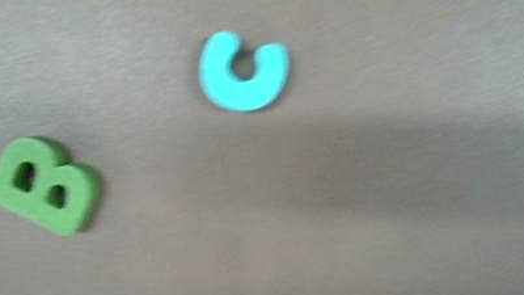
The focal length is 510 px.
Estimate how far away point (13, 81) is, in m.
0.161
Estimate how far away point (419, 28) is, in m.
0.152
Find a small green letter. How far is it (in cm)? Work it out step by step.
Location: (50, 190)
Opposite edges: (28, 220), (64, 148)
Span in pixels = sqrt((64 - 28)**2 + (220 - 148)**2) = 80 px
True span ~ 2.5 cm
Distance from the camera = focal length * true span / span in pixels = 510 * 2.5 / 80 = 15.9 cm
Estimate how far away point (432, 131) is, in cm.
15.7
